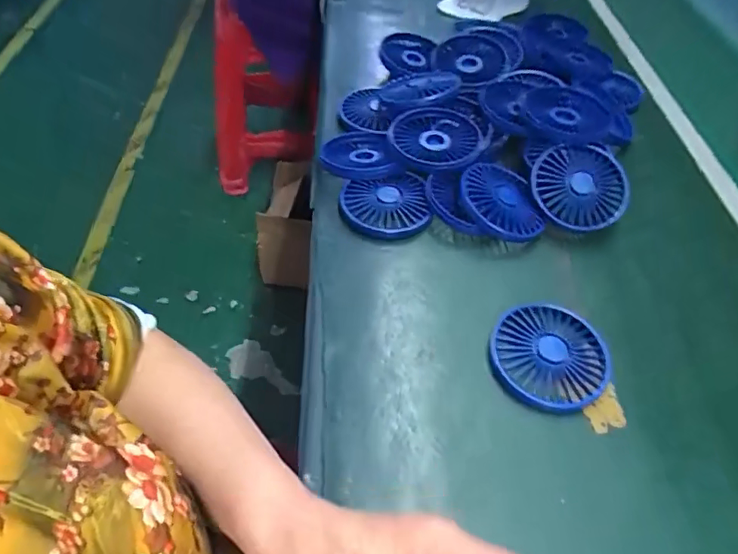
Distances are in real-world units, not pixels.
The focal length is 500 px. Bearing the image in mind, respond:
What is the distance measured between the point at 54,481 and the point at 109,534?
29mm

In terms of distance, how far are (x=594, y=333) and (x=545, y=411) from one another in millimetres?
83

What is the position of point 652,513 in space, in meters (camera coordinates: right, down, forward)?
(0.187, 0.156, 0.330)

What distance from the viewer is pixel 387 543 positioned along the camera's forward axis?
203 millimetres

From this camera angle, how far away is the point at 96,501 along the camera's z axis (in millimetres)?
201

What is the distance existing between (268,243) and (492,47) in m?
0.66

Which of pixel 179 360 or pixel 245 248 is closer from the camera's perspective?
pixel 179 360

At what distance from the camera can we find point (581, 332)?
0.39 m

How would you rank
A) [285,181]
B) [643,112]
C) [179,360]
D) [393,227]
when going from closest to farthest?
1. [179,360]
2. [393,227]
3. [643,112]
4. [285,181]

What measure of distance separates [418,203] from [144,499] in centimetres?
32.8

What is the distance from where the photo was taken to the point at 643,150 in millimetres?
554

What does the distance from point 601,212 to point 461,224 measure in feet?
0.43

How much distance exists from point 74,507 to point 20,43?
1.88 m

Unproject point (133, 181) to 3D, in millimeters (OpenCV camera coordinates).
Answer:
(-678, -277, 1453)

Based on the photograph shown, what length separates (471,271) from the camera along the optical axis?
1.429 feet

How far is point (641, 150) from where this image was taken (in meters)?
0.55

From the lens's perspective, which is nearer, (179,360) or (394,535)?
(394,535)

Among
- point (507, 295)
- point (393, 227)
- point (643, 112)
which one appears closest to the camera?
point (507, 295)

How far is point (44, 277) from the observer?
0.800 ft

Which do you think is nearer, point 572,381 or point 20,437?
point 20,437

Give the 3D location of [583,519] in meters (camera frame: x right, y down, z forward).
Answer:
(0.141, 0.160, 0.330)

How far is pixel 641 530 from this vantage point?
32.7 centimetres

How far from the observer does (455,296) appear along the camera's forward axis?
1.363 feet
